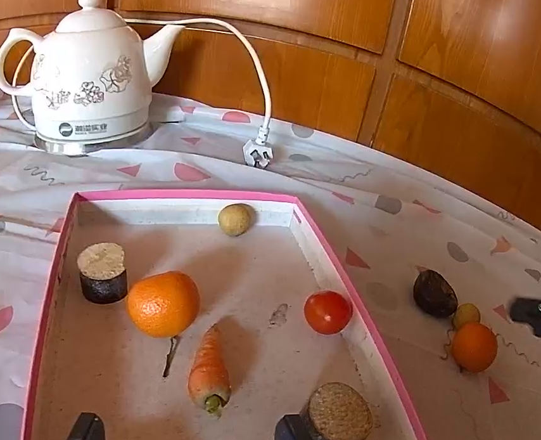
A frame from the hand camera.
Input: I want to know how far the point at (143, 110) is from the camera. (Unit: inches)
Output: 17.9 in
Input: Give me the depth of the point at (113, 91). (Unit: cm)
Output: 39.5 cm
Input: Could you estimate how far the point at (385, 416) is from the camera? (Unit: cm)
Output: 19.3 cm
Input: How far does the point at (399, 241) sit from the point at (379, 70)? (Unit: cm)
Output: 25.3 cm
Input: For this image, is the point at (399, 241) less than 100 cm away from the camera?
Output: Yes
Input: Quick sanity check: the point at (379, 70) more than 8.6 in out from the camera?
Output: Yes
